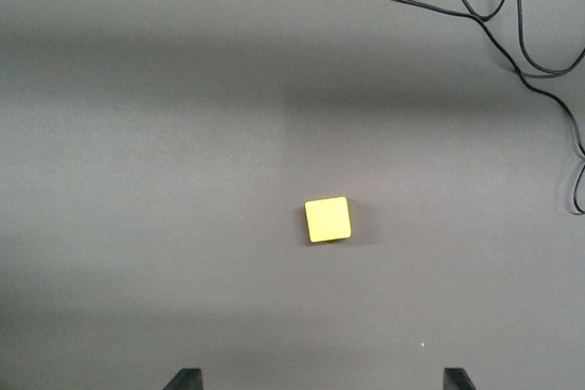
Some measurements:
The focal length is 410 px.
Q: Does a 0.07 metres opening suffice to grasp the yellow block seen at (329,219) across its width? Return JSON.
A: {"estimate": true}
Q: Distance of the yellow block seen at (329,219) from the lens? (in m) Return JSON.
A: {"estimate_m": 0.508}
